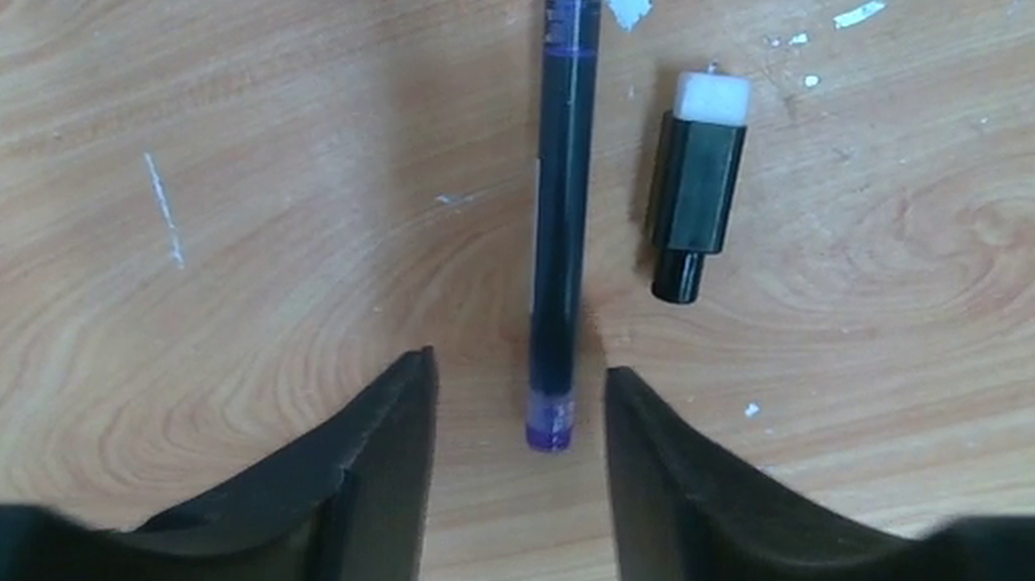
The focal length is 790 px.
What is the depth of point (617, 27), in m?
0.138
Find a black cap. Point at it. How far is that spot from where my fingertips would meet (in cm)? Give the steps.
Where the fingertips would meet: pixel (514, 378), depth ≈ 14.9 cm
Black cap: pixel (696, 183), depth ≈ 13.6 cm
Forward = object depth − fingertip depth = 13.6 − 14.9 = -1.3 cm
Right of the fingertips ≈ 3.1 cm
Down from the fingertips ≈ -3.5 cm
Total distance = √(forward² + right² + down²) = √((-1.3)² + 3.1² + (-3.5)²) = 4.9 cm
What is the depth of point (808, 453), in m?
0.165
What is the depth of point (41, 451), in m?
0.168
